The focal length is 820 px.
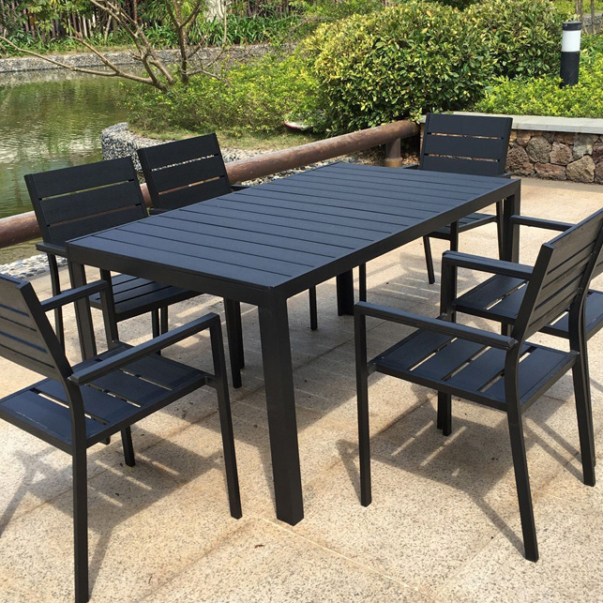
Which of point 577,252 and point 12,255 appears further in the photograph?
point 12,255

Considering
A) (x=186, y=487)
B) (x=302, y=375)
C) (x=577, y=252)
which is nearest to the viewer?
(x=577, y=252)

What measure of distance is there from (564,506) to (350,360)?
4.52 ft

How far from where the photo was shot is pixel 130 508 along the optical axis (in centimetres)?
271

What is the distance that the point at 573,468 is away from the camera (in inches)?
110

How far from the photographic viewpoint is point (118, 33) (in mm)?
22147

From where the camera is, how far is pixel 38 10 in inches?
898

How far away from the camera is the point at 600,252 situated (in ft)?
8.66

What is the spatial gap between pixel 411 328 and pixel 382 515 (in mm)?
1652

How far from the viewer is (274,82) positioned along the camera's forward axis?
919 cm

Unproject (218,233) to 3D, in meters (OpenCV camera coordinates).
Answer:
(-0.31, -0.26, 3.05)

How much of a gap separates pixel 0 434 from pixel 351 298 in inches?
71.1

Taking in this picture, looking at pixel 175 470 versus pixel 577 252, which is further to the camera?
pixel 175 470

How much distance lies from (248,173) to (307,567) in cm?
380

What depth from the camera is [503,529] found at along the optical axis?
2.49 m

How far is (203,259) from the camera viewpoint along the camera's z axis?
2723mm

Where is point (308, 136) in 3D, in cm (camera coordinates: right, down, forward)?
(7, -175, 864)

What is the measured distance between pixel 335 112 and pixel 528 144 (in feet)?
6.36

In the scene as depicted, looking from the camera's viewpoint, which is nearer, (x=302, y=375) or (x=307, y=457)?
(x=307, y=457)

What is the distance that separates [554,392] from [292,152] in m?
3.43

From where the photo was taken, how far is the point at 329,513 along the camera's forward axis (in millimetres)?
2626

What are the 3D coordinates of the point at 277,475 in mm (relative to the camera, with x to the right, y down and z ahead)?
(-76, 545, 2566)

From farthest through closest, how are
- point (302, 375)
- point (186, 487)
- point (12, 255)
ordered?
point (12, 255) → point (302, 375) → point (186, 487)
